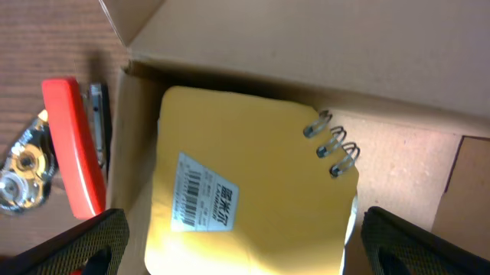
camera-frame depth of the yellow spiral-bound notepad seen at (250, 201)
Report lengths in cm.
9.0 centimeters
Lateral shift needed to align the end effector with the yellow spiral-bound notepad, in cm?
0.3 centimeters to the right
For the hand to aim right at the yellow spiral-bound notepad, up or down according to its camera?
up
